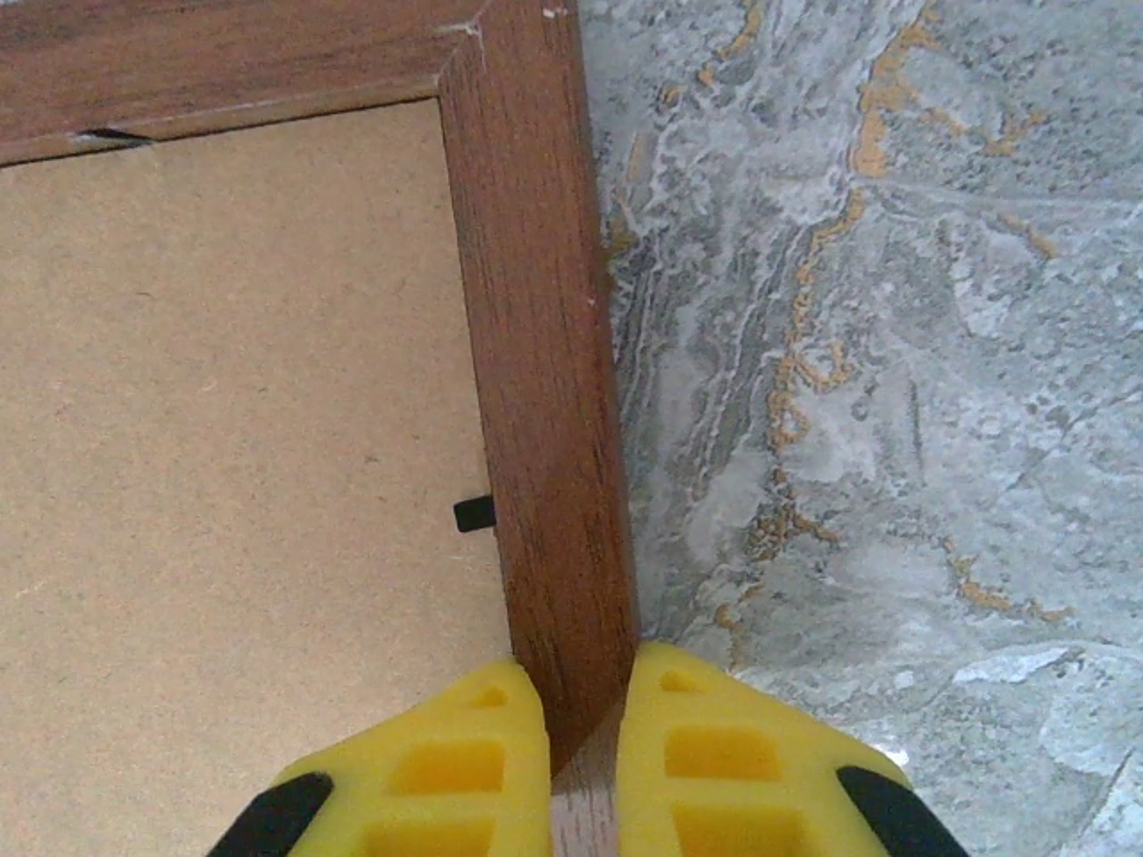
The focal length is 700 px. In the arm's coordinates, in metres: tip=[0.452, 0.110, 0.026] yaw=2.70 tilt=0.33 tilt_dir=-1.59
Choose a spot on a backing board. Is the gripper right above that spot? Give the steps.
Backing board: pixel (233, 447)
Where the gripper would land: (582, 689)
Offset right in the picture ~ -0.051 m
Offset up in the picture ~ 0.032 m
Picture right, in the arm's axes = (cos(yaw), sin(yaw)) = (cos(2.70), sin(2.70)) = (-0.904, 0.427)
Picture up, in the arm's axes = (-sin(yaw), cos(yaw)) = (-0.427, -0.904)
Move = offset right * picture right + offset up * picture up = -0.051 * (-0.904, 0.427) + 0.032 * (-0.427, -0.904) = (0.032, -0.051) m
Goal = tip + move = (0.452, 0.110) + (0.032, -0.051) = (0.484, 0.059) m
Length of the move = sqrt(0.032**2 + (-0.051)**2) = 0.060 m
Lined up (within 0.02 m)? 0.060 >= 0.02, so no
